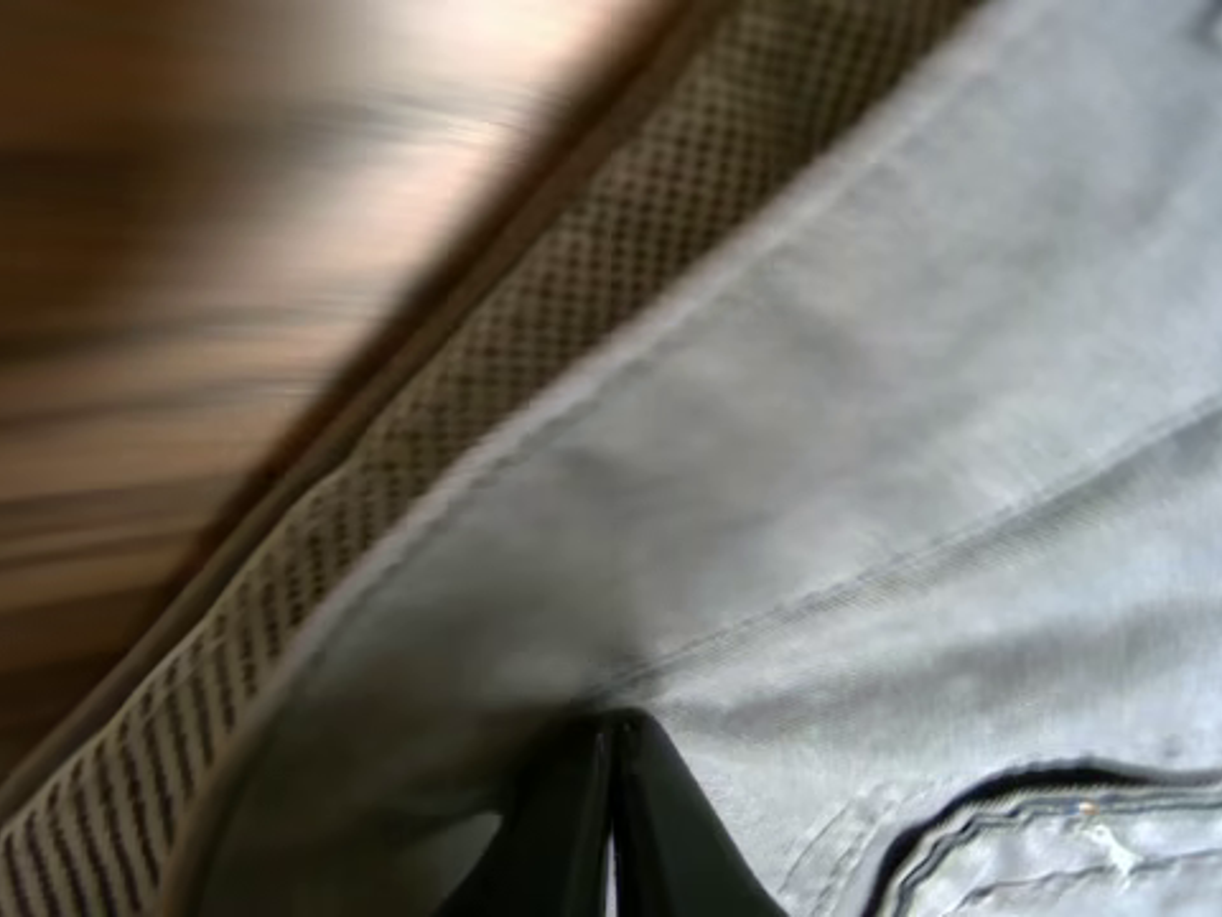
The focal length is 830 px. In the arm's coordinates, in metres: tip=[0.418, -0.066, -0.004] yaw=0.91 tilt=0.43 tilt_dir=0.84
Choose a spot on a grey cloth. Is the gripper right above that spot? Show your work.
Grey cloth: at (953, 518)
Spot straight below the gripper: (595, 735)
Gap right in the picture ≈ 0.052 m
Gap up in the picture ≈ 0.016 m
Picture right, in the arm's axes = (cos(yaw), sin(yaw)) = (cos(0.91), sin(0.91)) = (0.614, 0.790)
Picture up, in the arm's axes = (-sin(yaw), cos(yaw)) = (-0.790, 0.614)
Move = gap right × picture right + gap up × picture up = 0.052 × (0.614, 0.790) + 0.016 × (-0.790, 0.614) = (0.019, 0.051) m
Target = tip + move = (0.418, -0.066) + (0.019, 0.051) = (0.437, -0.015) m
Distance to move = √(0.019² + 0.051²) = 0.054 m
Lined up (within 0.02 m)? 0.054 ≥ 0.02, so no
